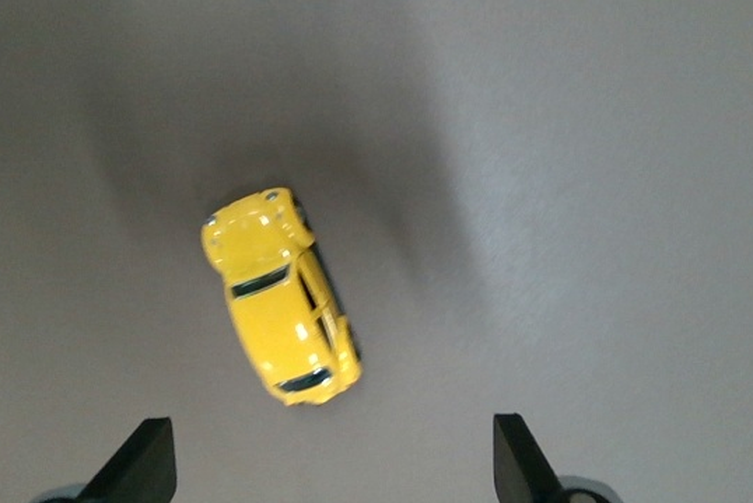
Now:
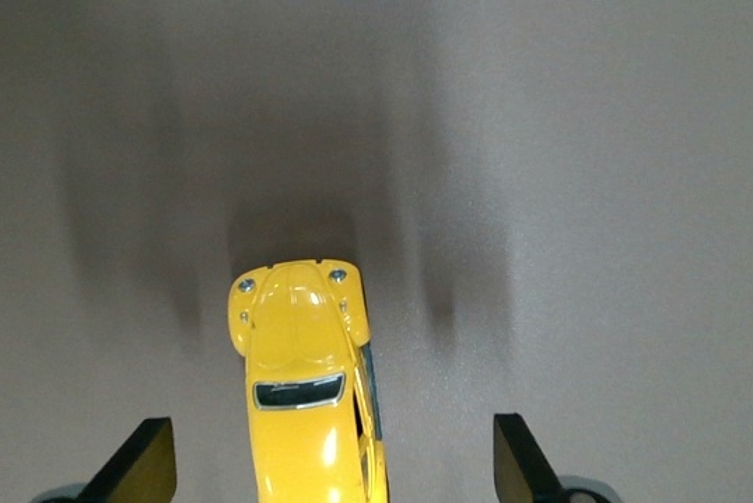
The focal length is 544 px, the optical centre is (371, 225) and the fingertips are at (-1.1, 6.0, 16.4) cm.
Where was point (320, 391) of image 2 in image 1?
[274, 277]
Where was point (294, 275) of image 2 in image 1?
[244, 205]
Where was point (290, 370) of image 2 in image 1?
[251, 270]
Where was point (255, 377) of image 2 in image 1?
[229, 282]
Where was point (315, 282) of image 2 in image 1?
[258, 205]
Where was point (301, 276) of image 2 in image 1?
[249, 205]
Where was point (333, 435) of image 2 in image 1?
[290, 304]
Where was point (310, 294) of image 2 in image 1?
[257, 216]
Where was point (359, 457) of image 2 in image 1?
[312, 318]
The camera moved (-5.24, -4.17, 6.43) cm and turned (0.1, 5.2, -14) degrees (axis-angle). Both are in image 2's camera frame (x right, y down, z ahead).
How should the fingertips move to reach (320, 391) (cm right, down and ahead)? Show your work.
Same point in image 1: (274, 277)
Lens distortion: small
With the camera's turn undone = (274, 277) rotated by (-0.1, -5.2, 14) degrees = (212, 247)
Parallax in y = 247 - 391 = -144 px
Pixels from centre = 247 - 225 = 22 px
Depth = (focal length · move down - pixels from centre · move ahead) / parallax = (544 · (-4.17) - 22 · 6.43) / (-144) = (-2268.48 - 141.46) / (-144) = -2409.94 / (-144) = 16.7 cm
Right of the camera = (x - centre x) · depth / focal length = (320 - 371) · 16.7 / 544 = -1.6 cm
Down from the camera = (y - centre y) · depth / focal length = (391 - 225) · 16.7 / 544 = 5.1 cm
Offset = (right, down, depth) - fingertips = (-1.6, 5.1, 16.7) - (-1.1, 6.0, 16.4) = (-0.5, -0.9, 0.3) cm
If I closed now, would that point be between the fingertips? yes
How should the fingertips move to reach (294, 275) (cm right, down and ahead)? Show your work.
Same point in image 1: (244, 205)
Lens distortion: small
With the camera's turn undone = (244, 205) rotated by (-0.1, -5.2, 14) degrees = (200, 168)
Parallax in y = 168 - 275 = -107 px
Pixels from centre = 168 - 225 = -57 px
Depth = (focal length · move down - pixels from centre · move ahead) / parallax = (544 · (-4.17) - (-57) · 6.43) / (-107) = (-2268.48 - (-366.51)) / (-107) = -1901.97 / (-107) = 17.8 cm
Right of the camera = (x - centre x) · depth / focal length = (294 - 371) · 17.8 / 544 = -2.5 cm
Down from the camera = (y - centre y) · depth / focal length = (275 - 225) · 17.8 / 544 = 1.6 cm
Offset = (right, down, depth) - fingertips = (-2.5, 1.6, 17.8) - (-1.1, 6.0, 16.4) = (-1.4, -4.4, 1.4) cm
If I closed now, would that point be between the fingertips? no
